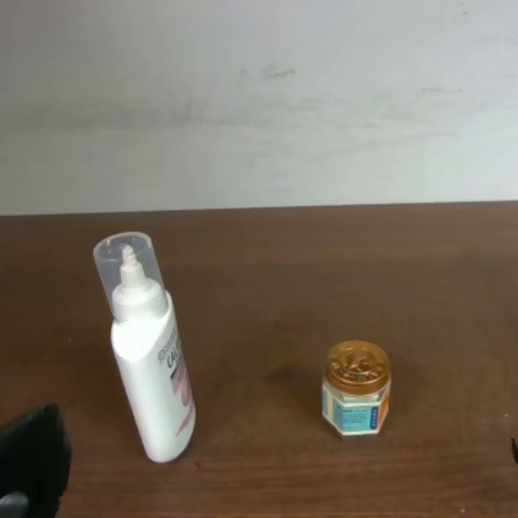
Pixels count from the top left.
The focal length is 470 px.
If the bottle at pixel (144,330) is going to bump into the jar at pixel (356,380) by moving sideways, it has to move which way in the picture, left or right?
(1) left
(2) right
(2) right
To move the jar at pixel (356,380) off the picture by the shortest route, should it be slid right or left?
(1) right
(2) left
(1) right
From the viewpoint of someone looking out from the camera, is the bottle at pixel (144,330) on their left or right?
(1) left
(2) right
(1) left
